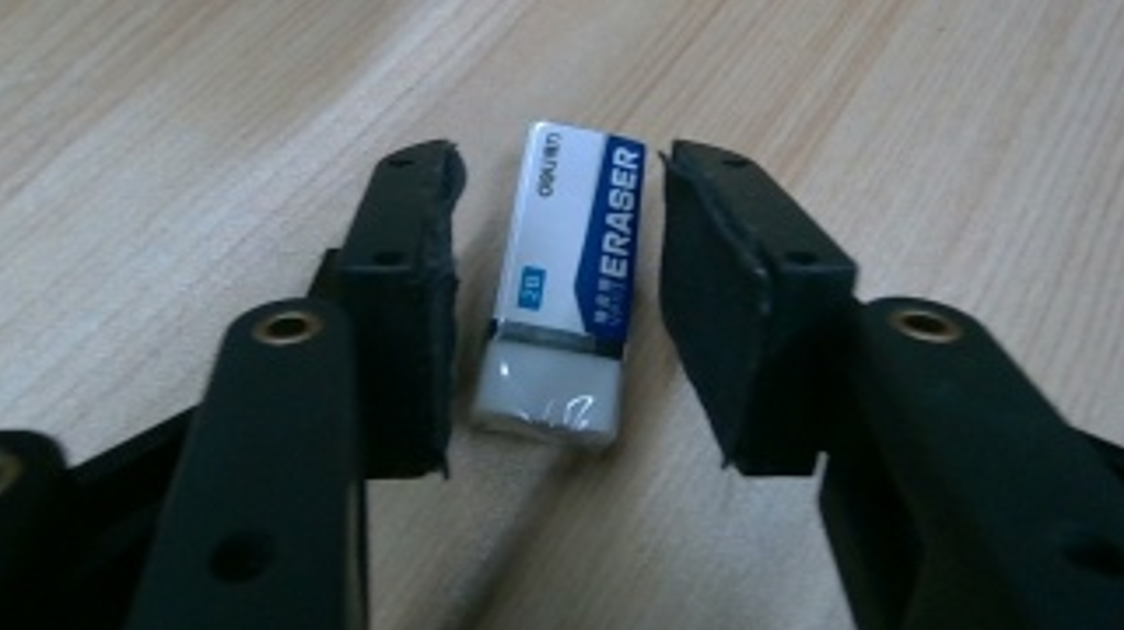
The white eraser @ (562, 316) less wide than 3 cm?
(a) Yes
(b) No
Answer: (a)
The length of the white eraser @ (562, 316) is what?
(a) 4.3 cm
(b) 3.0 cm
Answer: (a)
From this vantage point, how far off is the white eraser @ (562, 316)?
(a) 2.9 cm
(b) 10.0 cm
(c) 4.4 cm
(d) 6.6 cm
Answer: (b)
